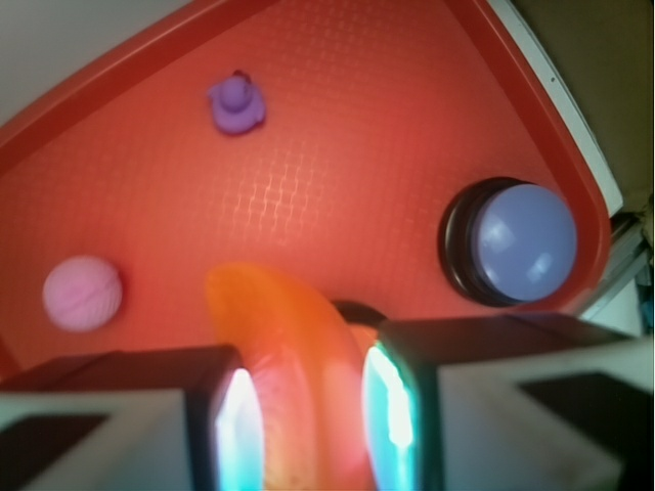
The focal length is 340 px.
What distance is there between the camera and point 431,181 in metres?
0.23

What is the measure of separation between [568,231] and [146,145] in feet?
0.91

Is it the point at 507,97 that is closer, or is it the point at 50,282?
the point at 50,282

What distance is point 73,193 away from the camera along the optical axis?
208mm

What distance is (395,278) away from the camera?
0.760 feet

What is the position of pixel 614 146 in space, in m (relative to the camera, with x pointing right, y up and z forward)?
(0.248, 0.085, 0.251)

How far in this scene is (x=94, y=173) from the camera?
0.686ft

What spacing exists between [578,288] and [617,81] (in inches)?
6.20

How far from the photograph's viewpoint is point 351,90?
224 mm

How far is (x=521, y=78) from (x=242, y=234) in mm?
222

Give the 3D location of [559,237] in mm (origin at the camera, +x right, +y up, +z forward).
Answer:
(158, 8, 206)

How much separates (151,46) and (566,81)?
1.026ft

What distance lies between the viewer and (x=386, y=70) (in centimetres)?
22.6

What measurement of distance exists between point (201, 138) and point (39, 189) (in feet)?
0.36

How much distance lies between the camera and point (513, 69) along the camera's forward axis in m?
0.23

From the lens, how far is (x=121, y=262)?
0.698ft

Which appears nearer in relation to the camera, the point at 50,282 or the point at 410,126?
the point at 50,282

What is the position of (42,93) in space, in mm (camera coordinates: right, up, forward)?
(-170, 100, 197)

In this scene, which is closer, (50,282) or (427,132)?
(50,282)

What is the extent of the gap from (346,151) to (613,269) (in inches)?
9.27

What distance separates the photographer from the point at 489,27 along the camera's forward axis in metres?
0.22
